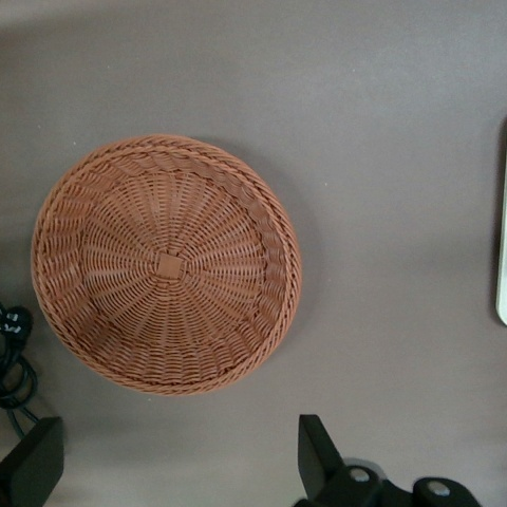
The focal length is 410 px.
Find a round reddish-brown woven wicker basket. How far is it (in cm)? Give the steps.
Pixel: (167, 252)
Edges: (32, 265), (300, 265)
Apparent size = 300 − 32 = 268 px
Actual size ≈ 29.0 cm
Distance from the camera = focal length × actual size / apparent size = 410 × 29.0 / 268 = 44.4 cm
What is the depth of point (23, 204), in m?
0.479
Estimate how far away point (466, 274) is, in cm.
48.5
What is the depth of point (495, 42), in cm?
41.8
